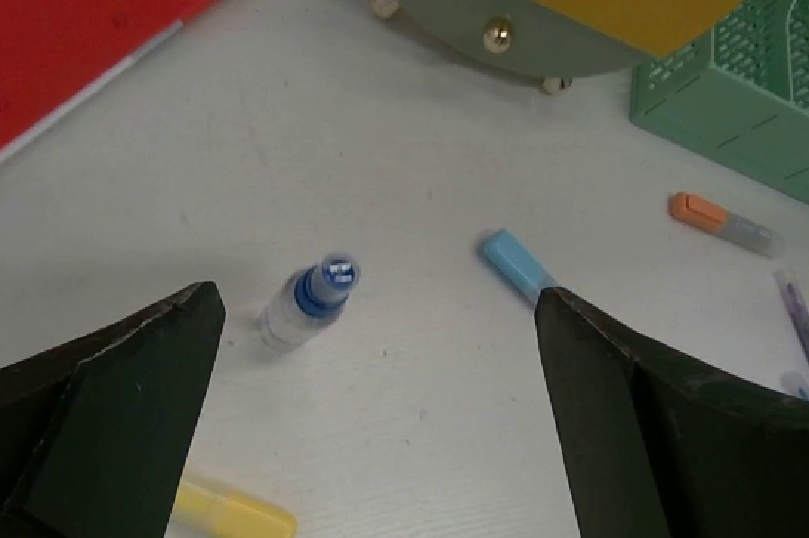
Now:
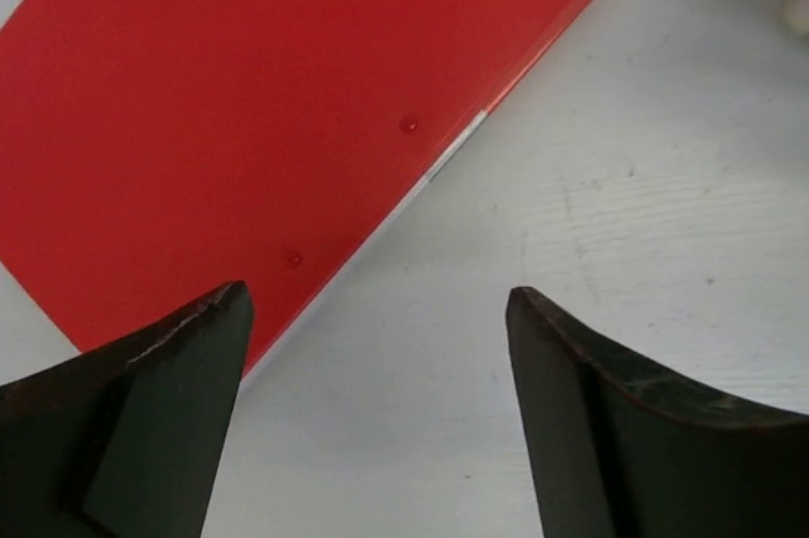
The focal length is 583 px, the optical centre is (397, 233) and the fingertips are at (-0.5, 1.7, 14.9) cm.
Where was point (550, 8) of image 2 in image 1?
out of view
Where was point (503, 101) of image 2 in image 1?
[195, 20]
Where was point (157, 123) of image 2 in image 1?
out of view
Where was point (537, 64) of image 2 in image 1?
[219, 3]
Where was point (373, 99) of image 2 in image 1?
[88, 0]
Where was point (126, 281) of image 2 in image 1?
out of view
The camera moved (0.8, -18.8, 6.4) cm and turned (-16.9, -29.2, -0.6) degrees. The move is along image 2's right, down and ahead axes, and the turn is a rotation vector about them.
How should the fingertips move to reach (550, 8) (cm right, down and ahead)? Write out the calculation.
Same point in image 1: out of view, so can't triangulate
Depth by eye ≈ 26.7 cm
Right of the camera = (x - centre x) · depth / focal length = (550 - 397) · 26.7 / 583 = 7.0 cm
Down from the camera = (y - centre y) · depth / focal length = (8 - 233) · 26.7 / 583 = -10.3 cm
Offset = (right, down, depth) - fingertips = (7.0, -10.3, 26.7) - (-0.5, 1.7, 14.9) = (7.5, -12.0, 11.8) cm
Between the fingers? no
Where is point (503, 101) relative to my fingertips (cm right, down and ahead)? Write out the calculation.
Same point in image 1: (195, 20)
Lens distortion: small
Without the rotation = (195, 20) rotated by (16.9, 29.2, 0.6) degrees = (499, -193)
Parallax in y = -193 - 101 = -294 px
Pixels from centre = -193 - 233 = -426 px
Depth = (focal length · move down - pixels from centre · move ahead) / parallax = (583 · (-18.8) - (-426) · 6.4) / (-294) = (-10960.4 - (-2726.4)) / (-294) = -8234 / (-294) = 28.0 cm
Right of the camera = (x - centre x) · depth / focal length = (503 - 397) · 28.0 / 583 = 5.1 cm
Down from the camera = (y - centre y) · depth / focal length = (101 - 233) · 28.0 / 583 = -6.3 cm
Offset = (right, down, depth) - fingertips = (5.1, -6.3, 28.0) - (-0.5, 1.7, 14.9) = (5.6, -8.0, 13.1) cm
Between the fingers? no
